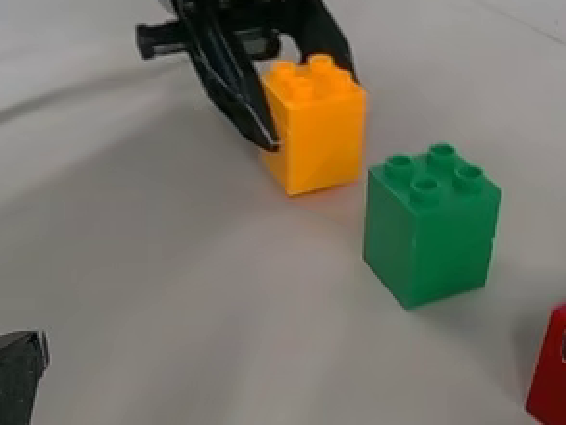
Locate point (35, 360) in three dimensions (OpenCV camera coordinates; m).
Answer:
(-0.032, 0.019, 0.097)

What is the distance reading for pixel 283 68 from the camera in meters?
0.294

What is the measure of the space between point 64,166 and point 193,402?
6.13 inches

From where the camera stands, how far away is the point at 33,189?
31.6 cm

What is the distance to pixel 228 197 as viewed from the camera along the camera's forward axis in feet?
1.009

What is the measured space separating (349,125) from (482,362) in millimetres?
109

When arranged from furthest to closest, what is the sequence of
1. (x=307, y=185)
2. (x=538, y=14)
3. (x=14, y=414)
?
1. (x=538, y=14)
2. (x=307, y=185)
3. (x=14, y=414)

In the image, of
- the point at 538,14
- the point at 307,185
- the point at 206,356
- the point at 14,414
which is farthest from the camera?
the point at 538,14

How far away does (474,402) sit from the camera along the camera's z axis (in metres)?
0.212

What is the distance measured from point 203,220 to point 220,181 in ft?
0.095

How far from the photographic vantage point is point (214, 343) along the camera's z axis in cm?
23.5

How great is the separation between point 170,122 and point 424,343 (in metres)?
0.182

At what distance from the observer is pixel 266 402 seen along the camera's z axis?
0.698 feet

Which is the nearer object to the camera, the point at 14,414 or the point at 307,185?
the point at 14,414

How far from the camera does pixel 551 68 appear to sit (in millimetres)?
409

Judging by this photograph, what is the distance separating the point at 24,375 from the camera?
0.304ft

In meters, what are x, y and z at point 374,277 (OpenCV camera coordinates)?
(0.031, 0.023, 0.261)

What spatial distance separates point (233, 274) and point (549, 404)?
0.114 metres

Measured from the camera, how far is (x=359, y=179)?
0.316m

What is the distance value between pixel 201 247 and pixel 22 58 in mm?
213

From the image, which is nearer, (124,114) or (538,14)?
(124,114)

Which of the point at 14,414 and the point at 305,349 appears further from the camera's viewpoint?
the point at 305,349

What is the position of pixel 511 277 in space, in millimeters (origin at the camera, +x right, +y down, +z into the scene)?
(77, 22, 259)
